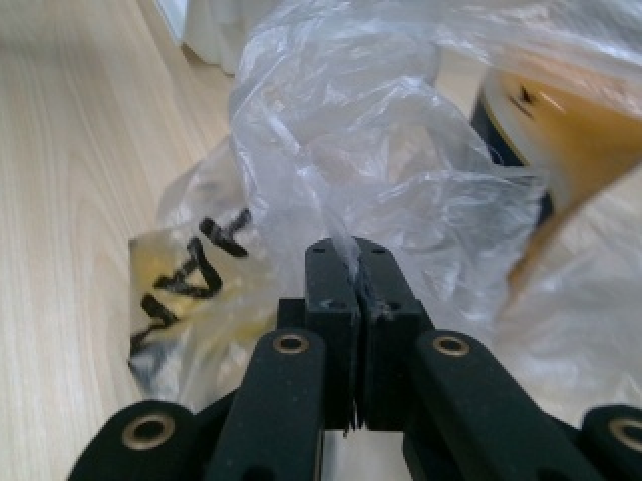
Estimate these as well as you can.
**Question:** Who's closer to the camera, the spot at pixel (x=412, y=165) or the spot at pixel (x=482, y=347)?
**Answer:** the spot at pixel (x=482, y=347)

**Question:** Is the spot at pixel (x=366, y=273) further back in the scene than the spot at pixel (x=334, y=163)? Write 1 for yes and 0 for no.
**Answer:** 0

**Question:** What distance separates the spot at pixel (x=412, y=449) from the camera?
**Answer:** approximately 7.4 cm

**Question:** How long would a straight line from the spot at pixel (x=412, y=165) to the spot at pixel (x=548, y=89) be?
**Answer:** approximately 5.0 cm

**Question:** Based on this photo, what's the distance between the spot at pixel (x=542, y=277) and the spot at pixel (x=334, y=163)?
**Answer:** approximately 14.9 cm

**Question:** Find the distance between the spot at pixel (x=548, y=89) and the camera.
**Answer:** approximately 13.2 cm

**Question:** Depth estimate for the spot at pixel (x=542, y=277), please.
**Answer:** approximately 24.3 cm

